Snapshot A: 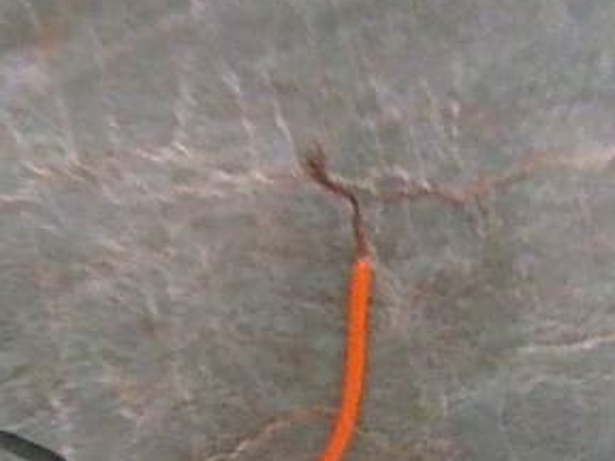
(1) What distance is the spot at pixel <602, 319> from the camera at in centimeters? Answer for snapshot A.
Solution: 9.7 cm
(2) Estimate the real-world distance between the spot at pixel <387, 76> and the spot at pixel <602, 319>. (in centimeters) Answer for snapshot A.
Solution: 3.6 cm
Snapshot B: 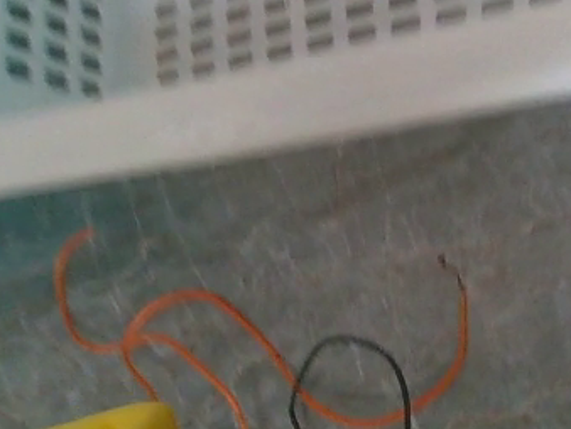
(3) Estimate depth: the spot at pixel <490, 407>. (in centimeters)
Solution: 20.3 cm
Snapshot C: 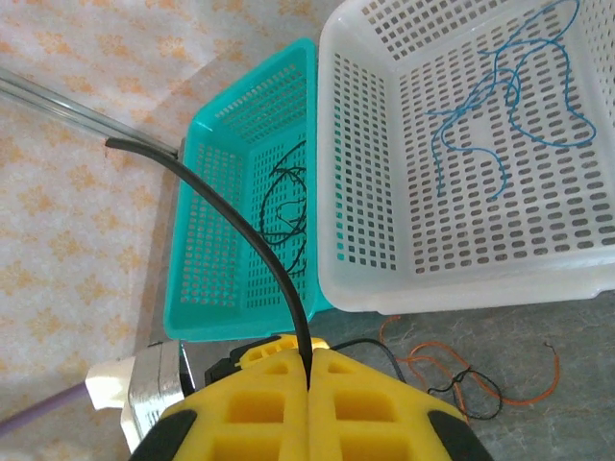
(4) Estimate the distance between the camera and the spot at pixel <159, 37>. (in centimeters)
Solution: 57.5 cm
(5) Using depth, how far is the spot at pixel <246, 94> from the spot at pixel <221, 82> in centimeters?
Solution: 15.7 cm
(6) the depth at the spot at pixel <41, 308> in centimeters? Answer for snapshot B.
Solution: 27.6 cm
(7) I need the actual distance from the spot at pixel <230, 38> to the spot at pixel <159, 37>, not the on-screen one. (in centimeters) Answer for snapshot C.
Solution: 11.0 cm
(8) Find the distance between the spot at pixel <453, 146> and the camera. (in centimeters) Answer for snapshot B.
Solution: 21.8 cm
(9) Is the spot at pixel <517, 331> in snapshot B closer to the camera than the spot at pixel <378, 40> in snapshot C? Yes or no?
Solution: yes
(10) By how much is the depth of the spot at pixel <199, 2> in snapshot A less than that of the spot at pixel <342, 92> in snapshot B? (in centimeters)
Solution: 2.1 cm
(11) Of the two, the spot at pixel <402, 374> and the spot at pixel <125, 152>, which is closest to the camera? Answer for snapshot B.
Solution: the spot at pixel <125, 152>
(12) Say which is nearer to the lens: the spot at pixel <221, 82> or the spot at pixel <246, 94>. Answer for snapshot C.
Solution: the spot at pixel <246, 94>
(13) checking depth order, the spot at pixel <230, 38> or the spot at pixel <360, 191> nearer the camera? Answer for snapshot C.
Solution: the spot at pixel <360, 191>
